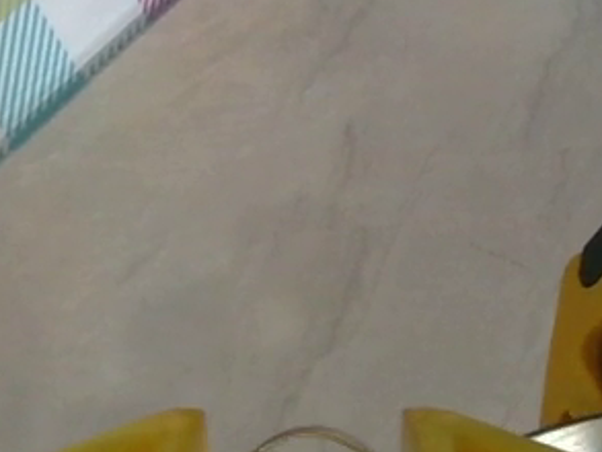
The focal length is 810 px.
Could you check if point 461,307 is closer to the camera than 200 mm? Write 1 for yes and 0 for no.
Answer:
0
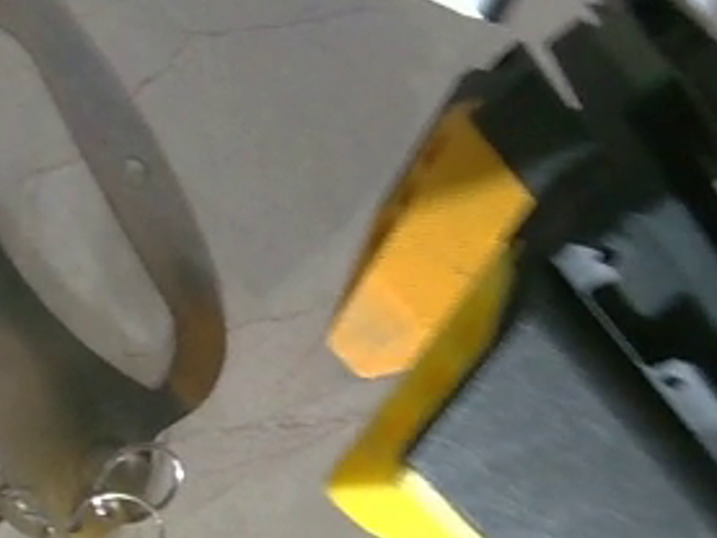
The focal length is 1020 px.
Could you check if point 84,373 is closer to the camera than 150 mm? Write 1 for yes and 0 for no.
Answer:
0
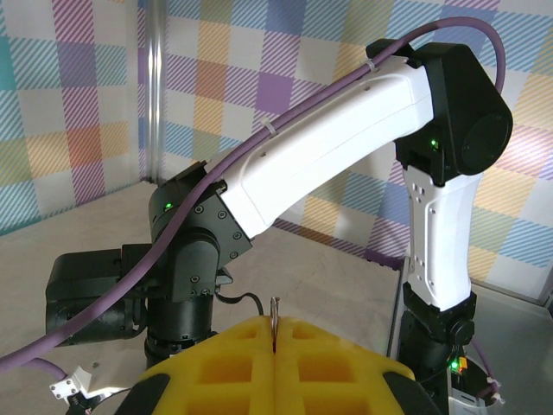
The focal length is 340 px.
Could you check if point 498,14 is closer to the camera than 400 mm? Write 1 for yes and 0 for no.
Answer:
0
